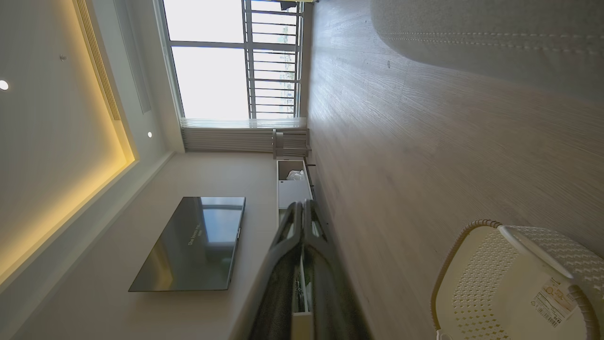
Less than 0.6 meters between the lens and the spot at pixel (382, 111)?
No.
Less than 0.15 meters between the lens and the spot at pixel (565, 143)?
No.
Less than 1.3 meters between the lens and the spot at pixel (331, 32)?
No.
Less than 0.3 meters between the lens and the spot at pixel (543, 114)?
No.
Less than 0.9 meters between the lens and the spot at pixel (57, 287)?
No.
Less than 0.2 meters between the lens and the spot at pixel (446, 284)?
No.
